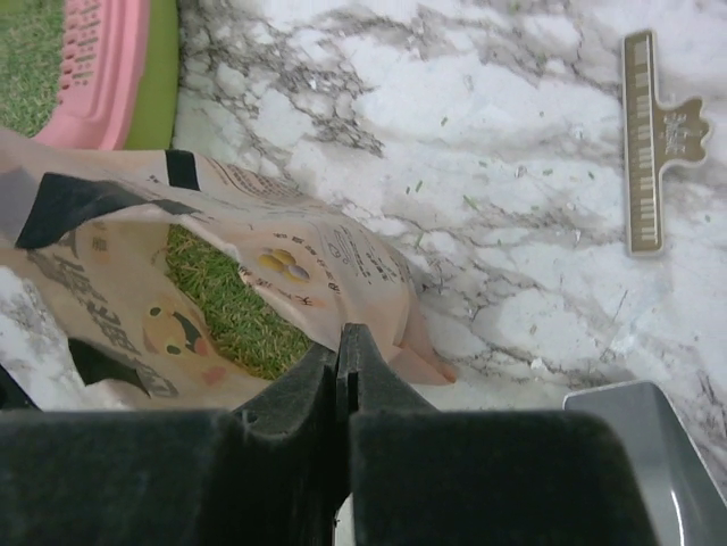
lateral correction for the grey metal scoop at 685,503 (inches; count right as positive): +7.9
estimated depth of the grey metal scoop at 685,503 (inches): 10.5
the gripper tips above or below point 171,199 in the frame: below
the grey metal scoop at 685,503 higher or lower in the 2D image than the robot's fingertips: lower
